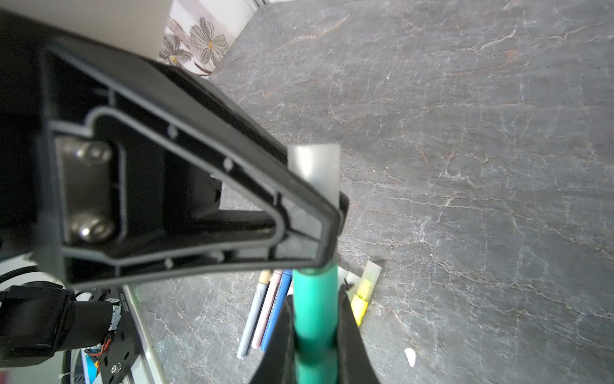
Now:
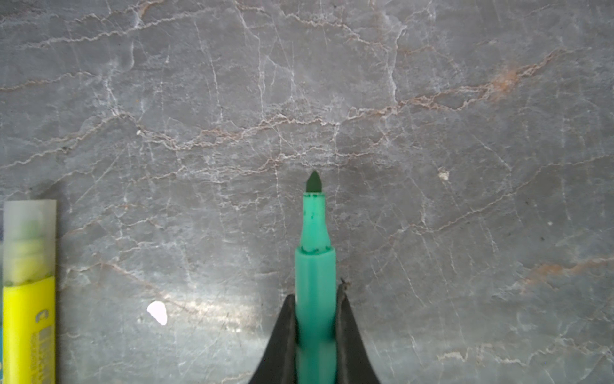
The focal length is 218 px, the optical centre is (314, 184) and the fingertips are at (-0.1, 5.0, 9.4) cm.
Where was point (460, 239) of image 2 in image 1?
out of view
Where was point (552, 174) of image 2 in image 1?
out of view
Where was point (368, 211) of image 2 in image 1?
out of view
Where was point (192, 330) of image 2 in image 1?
[427, 383]
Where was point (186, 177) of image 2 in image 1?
[452, 290]
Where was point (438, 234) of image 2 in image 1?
out of view
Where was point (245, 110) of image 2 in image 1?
[503, 271]
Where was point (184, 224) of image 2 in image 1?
[442, 316]
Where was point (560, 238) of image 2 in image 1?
out of view
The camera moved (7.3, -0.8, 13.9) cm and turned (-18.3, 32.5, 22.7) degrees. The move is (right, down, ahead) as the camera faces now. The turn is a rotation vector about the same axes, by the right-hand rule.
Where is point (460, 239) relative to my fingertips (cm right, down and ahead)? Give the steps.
Match in image 1: out of view, so can't triangulate
Depth: about 11.7 cm
Right of the camera: about 7.8 cm
Down from the camera: about 2.8 cm
Offset = (right, down, depth) - fingertips = (7.8, 2.8, 11.7) - (-0.1, 5.0, 9.4) = (7.9, -2.2, 2.3) cm
If I closed now, would that point be between the fingertips? no
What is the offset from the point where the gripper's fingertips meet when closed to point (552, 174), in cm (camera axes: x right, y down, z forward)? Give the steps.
Match in image 1: out of view, so can't triangulate
Depth: about 11.9 cm
Right of the camera = (x - centre x) * depth / focal length = (552 - 314) * 11.9 / 218 = 13.0 cm
Down from the camera = (y - centre y) * depth / focal length = (174 - 184) * 11.9 / 218 = -0.5 cm
Offset = (right, down, depth) - fingertips = (13.0, -0.5, 11.9) - (-0.1, 5.0, 9.4) = (13.1, -5.5, 2.5) cm
If I closed now, would that point be between the fingertips? no
